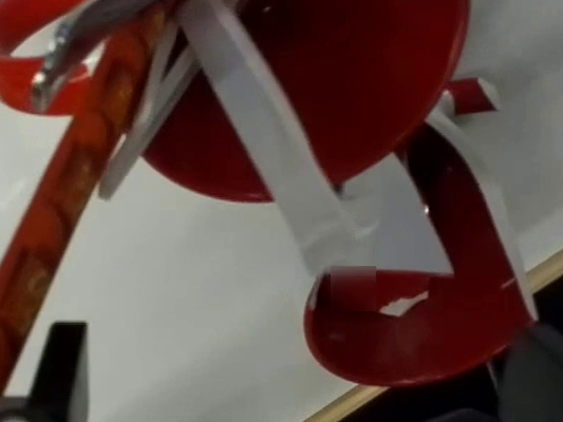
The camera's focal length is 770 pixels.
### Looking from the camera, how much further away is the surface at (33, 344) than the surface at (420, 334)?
~3.3 inches.

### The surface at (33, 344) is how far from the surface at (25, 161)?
~4.5 inches.

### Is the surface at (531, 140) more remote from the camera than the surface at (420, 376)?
Yes.

